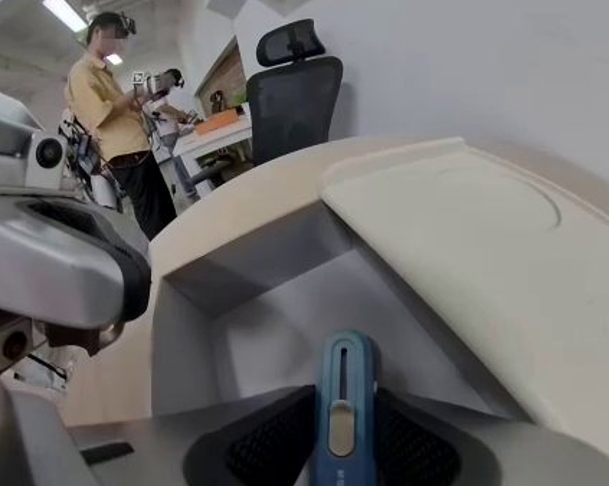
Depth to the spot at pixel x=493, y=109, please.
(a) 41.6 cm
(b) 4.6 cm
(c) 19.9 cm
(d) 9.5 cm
a

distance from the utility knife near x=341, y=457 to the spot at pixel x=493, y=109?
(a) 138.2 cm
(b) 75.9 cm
b

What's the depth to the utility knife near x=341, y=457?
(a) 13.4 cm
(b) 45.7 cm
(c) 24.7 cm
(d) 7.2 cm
d

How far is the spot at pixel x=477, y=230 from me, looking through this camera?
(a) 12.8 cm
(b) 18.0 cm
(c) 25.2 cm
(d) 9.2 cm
d

